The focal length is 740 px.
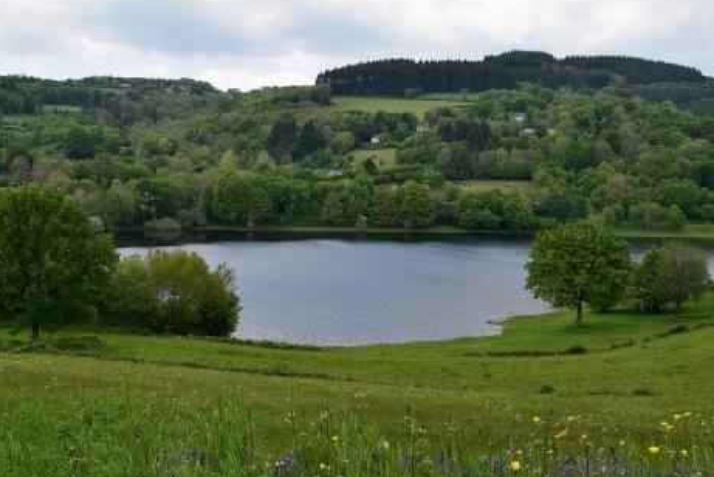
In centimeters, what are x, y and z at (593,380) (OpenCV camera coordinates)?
(1285, 770, 4048)

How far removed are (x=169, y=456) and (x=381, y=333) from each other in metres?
70.1

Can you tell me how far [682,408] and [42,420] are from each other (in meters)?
23.1

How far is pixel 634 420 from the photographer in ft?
66.4

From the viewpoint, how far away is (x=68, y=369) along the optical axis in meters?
26.5

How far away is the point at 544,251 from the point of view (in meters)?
78.6

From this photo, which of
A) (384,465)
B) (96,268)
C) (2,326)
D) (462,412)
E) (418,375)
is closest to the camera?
(384,465)

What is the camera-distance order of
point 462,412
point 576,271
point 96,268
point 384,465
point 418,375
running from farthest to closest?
point 576,271, point 96,268, point 418,375, point 462,412, point 384,465

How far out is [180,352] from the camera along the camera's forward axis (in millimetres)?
44011

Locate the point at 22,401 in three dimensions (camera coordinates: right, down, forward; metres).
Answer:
(-5.57, 2.73, 12.24)

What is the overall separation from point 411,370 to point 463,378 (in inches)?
135

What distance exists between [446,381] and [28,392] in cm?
2744

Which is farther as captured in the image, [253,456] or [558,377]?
[558,377]

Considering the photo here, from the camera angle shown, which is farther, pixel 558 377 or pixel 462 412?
pixel 558 377

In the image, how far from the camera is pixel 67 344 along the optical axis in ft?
140

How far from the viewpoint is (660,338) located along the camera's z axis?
204 ft

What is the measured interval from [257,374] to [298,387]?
42.9 ft

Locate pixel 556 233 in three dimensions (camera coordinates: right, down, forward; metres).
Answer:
(21.22, -0.54, 79.67)

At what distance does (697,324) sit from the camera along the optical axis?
6744cm

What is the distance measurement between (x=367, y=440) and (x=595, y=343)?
2466 inches

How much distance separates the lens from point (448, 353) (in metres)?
57.7

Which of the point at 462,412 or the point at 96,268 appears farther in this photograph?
the point at 96,268

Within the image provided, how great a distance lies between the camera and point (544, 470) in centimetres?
638
